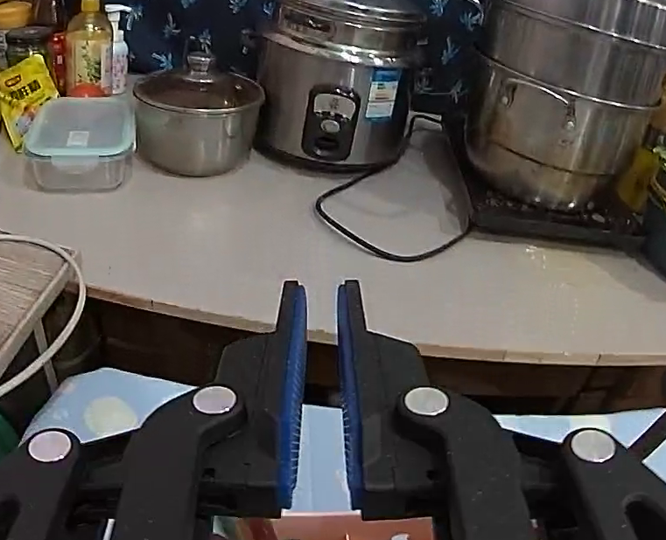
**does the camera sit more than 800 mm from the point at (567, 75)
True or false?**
false

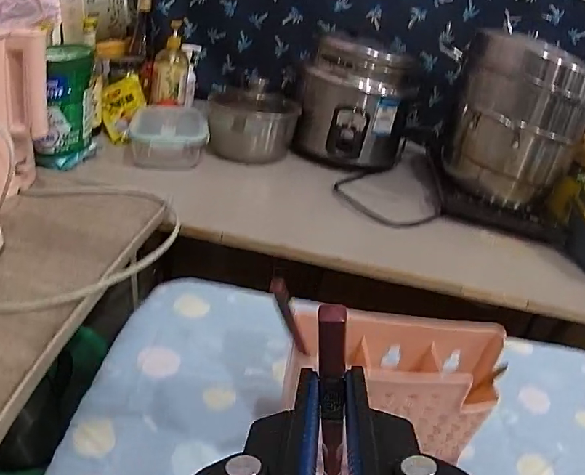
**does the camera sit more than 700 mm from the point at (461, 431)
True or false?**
false

